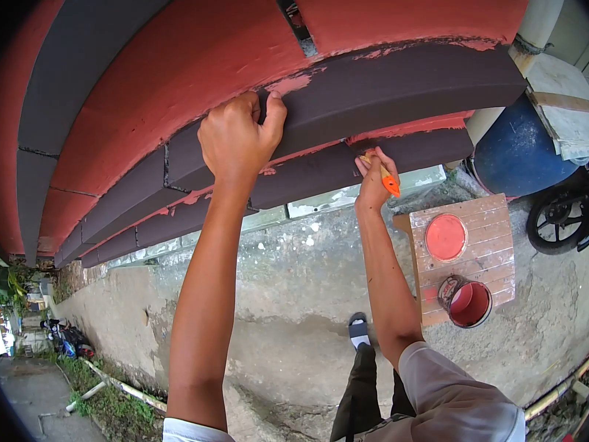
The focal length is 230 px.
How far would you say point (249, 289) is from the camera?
1490 mm

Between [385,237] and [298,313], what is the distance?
111.7 centimetres

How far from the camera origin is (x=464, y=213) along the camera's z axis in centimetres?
66.6

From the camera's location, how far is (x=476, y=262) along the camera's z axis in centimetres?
64.7

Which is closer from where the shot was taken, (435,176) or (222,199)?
(222,199)

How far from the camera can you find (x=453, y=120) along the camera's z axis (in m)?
0.41

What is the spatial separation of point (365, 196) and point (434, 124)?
27.6cm

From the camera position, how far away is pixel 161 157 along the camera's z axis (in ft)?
1.18

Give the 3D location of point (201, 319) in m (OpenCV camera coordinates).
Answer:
(-0.101, 0.104, 0.212)

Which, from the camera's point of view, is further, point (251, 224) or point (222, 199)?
point (251, 224)

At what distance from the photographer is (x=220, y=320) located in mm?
227

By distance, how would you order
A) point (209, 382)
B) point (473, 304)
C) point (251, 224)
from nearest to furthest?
point (209, 382), point (473, 304), point (251, 224)

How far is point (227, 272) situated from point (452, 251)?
784mm

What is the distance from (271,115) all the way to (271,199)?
14.96 inches

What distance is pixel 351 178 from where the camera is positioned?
51.3 cm

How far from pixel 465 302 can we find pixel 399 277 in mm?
543

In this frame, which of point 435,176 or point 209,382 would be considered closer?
point 209,382

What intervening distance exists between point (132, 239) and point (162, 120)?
0.77 meters

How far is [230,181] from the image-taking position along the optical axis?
0.870 feet

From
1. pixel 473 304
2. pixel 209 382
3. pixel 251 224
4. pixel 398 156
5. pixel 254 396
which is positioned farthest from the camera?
pixel 254 396

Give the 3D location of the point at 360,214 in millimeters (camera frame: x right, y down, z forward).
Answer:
(128, -14, 426)

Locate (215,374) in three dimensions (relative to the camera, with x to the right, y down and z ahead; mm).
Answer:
(-95, 176, 207)

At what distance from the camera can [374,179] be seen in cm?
41.0
